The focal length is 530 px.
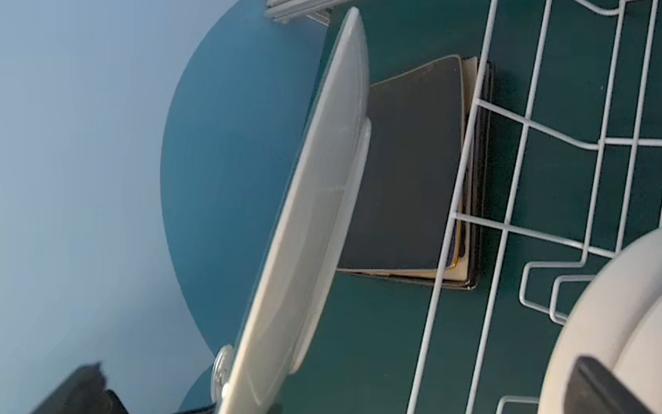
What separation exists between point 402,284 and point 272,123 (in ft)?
1.31

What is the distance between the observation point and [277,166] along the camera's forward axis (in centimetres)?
90.6

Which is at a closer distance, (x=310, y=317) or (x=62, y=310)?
(x=310, y=317)

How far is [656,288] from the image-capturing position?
23.8 centimetres

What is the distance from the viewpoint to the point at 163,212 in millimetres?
820

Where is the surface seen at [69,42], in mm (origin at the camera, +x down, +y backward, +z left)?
(-219, -709, 369)

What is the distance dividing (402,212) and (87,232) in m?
0.47

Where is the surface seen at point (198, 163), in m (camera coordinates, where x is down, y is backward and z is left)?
(-0.071, -0.836, 0.208)

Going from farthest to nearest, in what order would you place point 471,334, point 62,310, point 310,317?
point 62,310
point 471,334
point 310,317

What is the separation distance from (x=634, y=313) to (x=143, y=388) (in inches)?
29.93

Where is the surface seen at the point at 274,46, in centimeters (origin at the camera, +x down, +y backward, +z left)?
(-26.0, -87.0, 9.6)

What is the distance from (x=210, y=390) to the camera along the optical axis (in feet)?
2.98

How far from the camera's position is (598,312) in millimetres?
243

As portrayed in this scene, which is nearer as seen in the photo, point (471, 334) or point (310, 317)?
point (310, 317)

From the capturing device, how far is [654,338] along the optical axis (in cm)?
22.4

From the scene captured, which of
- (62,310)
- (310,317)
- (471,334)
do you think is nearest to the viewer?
(310,317)

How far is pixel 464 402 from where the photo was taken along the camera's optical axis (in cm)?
50.8

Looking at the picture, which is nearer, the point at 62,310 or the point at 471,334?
the point at 471,334

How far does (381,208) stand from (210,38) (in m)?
0.42

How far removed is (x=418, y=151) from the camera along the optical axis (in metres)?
0.55

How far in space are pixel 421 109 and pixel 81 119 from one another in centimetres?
48.6

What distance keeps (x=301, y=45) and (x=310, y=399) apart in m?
0.51

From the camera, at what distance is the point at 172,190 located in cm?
82.1
